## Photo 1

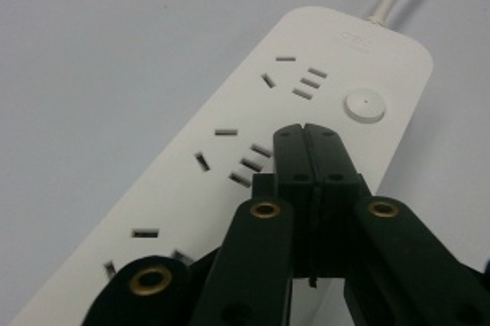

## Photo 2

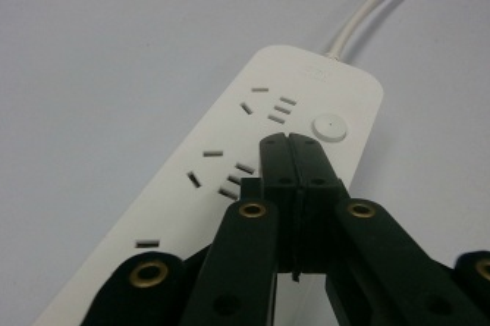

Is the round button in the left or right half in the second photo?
Right.

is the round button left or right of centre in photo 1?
Right.

